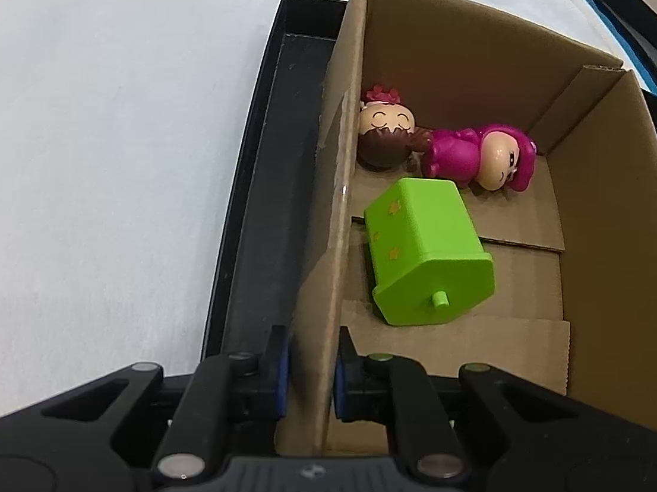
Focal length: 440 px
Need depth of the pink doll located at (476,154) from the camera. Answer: ~19.9 cm.
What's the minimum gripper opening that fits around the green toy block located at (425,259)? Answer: ~4.4 cm.
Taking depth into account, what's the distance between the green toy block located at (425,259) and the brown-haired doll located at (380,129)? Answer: ~7.4 cm.
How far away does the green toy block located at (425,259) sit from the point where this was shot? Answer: ~15.0 cm.
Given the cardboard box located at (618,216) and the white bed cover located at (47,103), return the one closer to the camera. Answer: The cardboard box.
